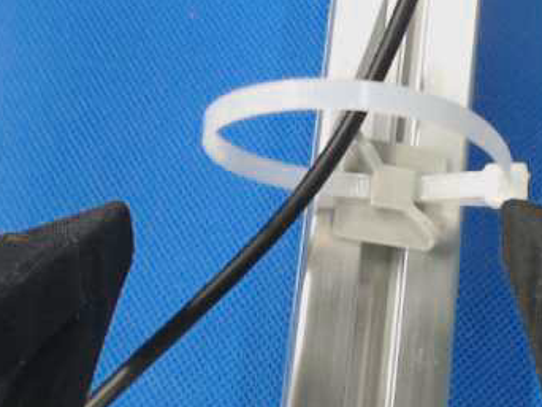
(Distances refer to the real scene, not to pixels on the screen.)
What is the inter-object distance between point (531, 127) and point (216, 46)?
0.245 feet

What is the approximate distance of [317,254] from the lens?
19.8 centimetres

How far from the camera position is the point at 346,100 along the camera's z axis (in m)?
0.146

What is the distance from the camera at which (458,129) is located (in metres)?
0.157

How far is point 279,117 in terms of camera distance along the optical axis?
23.4 centimetres

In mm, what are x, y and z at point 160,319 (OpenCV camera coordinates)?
(-23, 25, 220)

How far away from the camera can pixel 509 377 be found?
21.7 centimetres

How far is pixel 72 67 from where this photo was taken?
9.31 inches

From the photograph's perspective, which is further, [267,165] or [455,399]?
[455,399]

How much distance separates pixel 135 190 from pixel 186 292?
26 mm

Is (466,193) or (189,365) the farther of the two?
(189,365)

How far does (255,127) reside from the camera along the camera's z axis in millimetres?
232

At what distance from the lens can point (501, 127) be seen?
0.232m

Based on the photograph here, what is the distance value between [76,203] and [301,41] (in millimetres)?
63

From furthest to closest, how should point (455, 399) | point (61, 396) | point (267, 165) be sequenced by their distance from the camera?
point (455, 399) → point (267, 165) → point (61, 396)

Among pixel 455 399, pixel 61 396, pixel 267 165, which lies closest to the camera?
pixel 61 396

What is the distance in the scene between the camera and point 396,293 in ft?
0.653

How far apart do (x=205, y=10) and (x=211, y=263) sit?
6.0cm

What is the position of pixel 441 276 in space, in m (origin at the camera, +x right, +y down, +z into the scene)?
(0.032, 0.014, 0.194)

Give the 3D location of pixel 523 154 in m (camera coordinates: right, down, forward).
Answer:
(0.057, -0.011, 0.231)

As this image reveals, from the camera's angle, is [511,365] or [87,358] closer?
[87,358]
